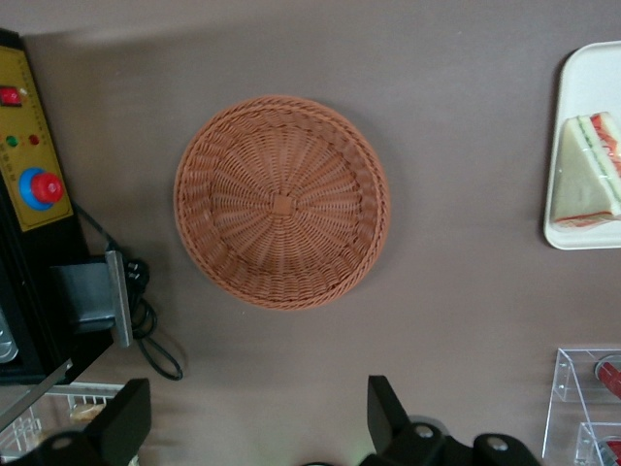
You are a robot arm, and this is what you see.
How far back from the lens is point column 593, row 246? -> 533 mm.
What's the z-distance of point column 541, row 71 from the camera? -> 479 mm.
Tell me how far it is between point column 516, row 226 and point column 150, row 164. -> 545 mm.
Compare the depth of point column 104, row 369 and point column 516, row 226. Which is farther? -> Point column 104, row 369.
